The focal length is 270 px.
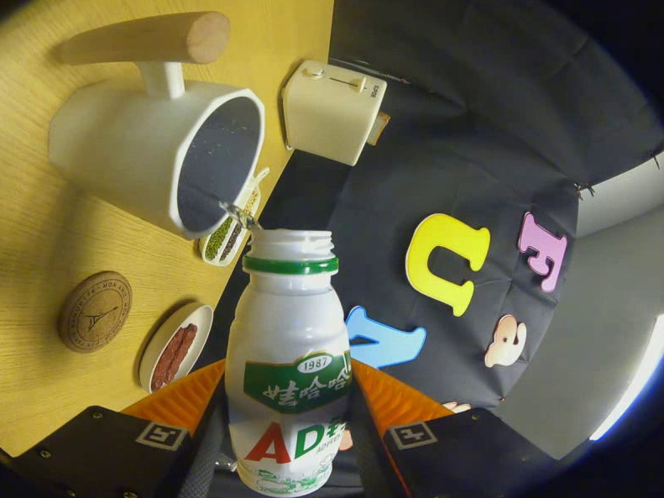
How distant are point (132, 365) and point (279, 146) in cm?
49.8

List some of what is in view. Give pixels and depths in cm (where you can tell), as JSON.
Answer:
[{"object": "white cup", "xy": [159, 151]}, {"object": "cream toaster-like box", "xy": [333, 111], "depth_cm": 37.0}, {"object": "round cork coaster", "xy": [95, 311], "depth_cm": 15.7}, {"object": "white plastic bottle", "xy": [288, 337], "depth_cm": 9.1}]

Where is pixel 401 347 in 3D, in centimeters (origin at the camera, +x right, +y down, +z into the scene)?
(20.9, 31.9, 73.1)

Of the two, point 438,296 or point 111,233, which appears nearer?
point 111,233

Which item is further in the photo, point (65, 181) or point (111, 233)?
point (111, 233)

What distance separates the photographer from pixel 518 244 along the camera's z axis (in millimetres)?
776

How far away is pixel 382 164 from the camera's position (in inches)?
28.96

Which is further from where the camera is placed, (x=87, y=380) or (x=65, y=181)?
(x=87, y=380)

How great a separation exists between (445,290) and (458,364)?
29.8cm

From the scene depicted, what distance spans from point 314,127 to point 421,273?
52.3 centimetres

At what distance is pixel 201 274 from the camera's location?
0.39 meters

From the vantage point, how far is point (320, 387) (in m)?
0.09

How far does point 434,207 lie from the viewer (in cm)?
74.7

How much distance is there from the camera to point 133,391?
0.878 ft

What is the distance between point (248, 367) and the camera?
90 mm

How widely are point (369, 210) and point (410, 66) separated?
547mm

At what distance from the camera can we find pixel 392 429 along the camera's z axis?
0.07 meters

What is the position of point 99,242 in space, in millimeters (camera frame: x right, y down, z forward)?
(-179, -7, 158)
